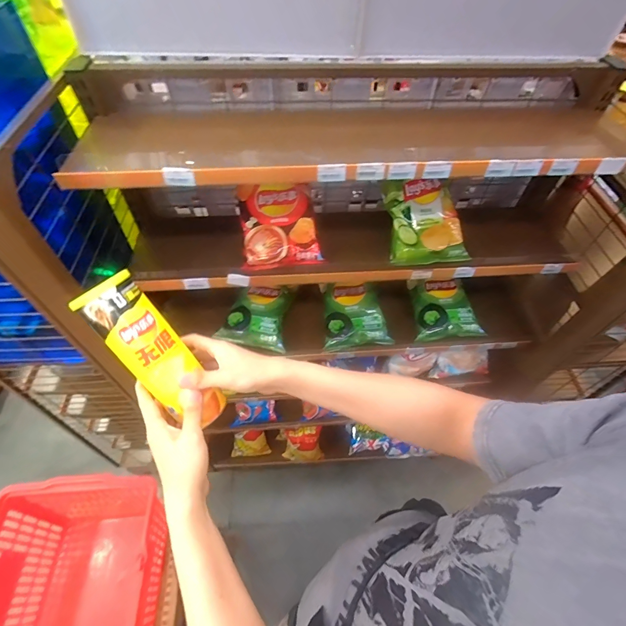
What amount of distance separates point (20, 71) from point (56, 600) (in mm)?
1045

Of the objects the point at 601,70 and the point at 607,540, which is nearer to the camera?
the point at 607,540

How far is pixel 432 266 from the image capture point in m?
0.743

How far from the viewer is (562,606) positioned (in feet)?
0.670

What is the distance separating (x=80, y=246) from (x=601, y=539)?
0.774 metres

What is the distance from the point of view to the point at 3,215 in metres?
0.420

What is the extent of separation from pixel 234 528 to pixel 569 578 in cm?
155.5

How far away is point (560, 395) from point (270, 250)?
1.051m

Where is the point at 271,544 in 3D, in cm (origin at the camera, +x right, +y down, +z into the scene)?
(-17.4, 96.6, 148.8)

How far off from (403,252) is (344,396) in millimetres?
379

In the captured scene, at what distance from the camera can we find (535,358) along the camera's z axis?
3.478 feet

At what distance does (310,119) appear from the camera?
0.707 meters

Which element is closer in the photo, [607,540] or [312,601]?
[607,540]

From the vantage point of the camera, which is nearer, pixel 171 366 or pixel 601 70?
pixel 171 366

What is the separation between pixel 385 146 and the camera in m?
0.750

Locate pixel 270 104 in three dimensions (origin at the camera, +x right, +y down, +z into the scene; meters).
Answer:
(-0.082, -0.399, 0.682)

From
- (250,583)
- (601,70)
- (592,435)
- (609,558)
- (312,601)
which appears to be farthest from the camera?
(250,583)

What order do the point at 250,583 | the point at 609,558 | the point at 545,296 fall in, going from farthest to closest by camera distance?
the point at 250,583, the point at 545,296, the point at 609,558

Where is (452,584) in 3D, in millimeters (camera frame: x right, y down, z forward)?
(113, 220, 289)

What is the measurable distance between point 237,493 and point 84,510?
78.4 centimetres

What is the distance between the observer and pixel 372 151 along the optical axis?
0.759 meters

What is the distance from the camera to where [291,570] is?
4.794 ft

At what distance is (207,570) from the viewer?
35.6 centimetres
